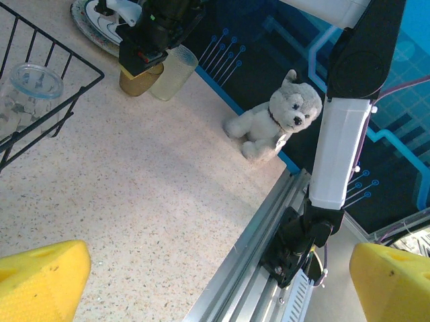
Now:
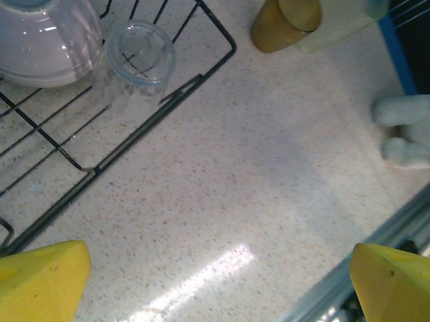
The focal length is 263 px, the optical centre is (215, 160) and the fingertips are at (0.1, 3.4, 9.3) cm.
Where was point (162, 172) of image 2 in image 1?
[70, 183]
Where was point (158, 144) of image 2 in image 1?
[61, 164]
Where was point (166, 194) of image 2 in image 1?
[78, 199]
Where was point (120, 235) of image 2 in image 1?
[40, 236]
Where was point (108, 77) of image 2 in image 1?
[11, 100]
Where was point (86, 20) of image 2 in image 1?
out of view
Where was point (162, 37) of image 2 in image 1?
[52, 74]
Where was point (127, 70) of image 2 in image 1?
[28, 92]
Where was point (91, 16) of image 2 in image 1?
out of view
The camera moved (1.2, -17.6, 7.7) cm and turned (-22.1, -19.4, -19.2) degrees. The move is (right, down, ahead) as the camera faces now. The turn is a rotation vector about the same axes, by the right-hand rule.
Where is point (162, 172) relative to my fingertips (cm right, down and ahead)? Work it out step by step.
Same point in image 1: (70, 183)
Lens distortion: small
Corrected for the turn = (70, 183) rotated by (22.1, 19.4, 19.2) degrees = (182, 50)
Shift in y = 50 - 172 = -122 px
Pixels from centre = 50 - 160 = -110 px
Depth = (focal length * move down - pixels from centre * move ahead) / shift = (263 * (-17.6) - (-110) * 7.7) / (-122) = (-4628.8 - (-847)) / (-122) = -3781.8 / (-122) = 31.0 cm
Right of the camera = (x - centre x) * depth / focal length = (162 - 215) * 31.0 / 263 = -6.2 cm
Down from the camera = (y - centre y) * depth / focal length = (172 - 160) * 31.0 / 263 = 1.4 cm
Offset = (right, down, depth) - fingertips = (-6.2, 1.4, 31.0) - (0.1, 3.4, 9.3) = (-6.3, -2.0, 21.7) cm
Between the fingers? no
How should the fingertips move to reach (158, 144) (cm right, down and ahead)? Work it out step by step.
Same point in image 1: (61, 164)
Lens distortion: small
Corrected for the turn = (61, 164) rotated by (22.1, 19.4, 19.2) degrees = (178, 28)
Shift in y = 28 - 144 = -116 px
Pixels from centre = 28 - 160 = -132 px
Depth = (focal length * move down - pixels from centre * move ahead) / shift = (263 * (-17.6) - (-132) * 7.7) / (-116) = (-4628.8 - (-1016.4)) / (-116) = -3612.4 / (-116) = 31.1 cm
Right of the camera = (x - centre x) * depth / focal length = (158 - 215) * 31.1 / 263 = -6.7 cm
Down from the camera = (y - centre y) * depth / focal length = (144 - 160) * 31.1 / 263 = -1.9 cm
Offset = (right, down, depth) - fingertips = (-6.7, -1.9, 31.1) - (0.1, 3.4, 9.3) = (-6.8, -5.3, 21.8) cm
Between the fingers? no
